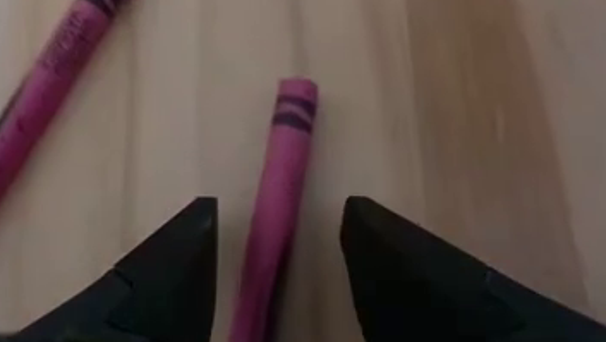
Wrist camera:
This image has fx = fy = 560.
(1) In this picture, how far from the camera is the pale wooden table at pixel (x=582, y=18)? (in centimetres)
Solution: The pale wooden table at pixel (x=582, y=18) sits about 11.1 cm away.
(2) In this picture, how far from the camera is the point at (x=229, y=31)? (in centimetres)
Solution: The point at (x=229, y=31) sits about 11.2 cm away.
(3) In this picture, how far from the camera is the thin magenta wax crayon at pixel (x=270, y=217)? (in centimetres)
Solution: The thin magenta wax crayon at pixel (x=270, y=217) sits about 10.2 cm away.
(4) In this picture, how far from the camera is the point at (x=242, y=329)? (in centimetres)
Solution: The point at (x=242, y=329) sits about 9.9 cm away.
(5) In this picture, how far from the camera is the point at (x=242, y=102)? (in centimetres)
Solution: The point at (x=242, y=102) sits about 11.0 cm away.
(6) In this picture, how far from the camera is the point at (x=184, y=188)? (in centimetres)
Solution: The point at (x=184, y=188) sits about 10.7 cm away.
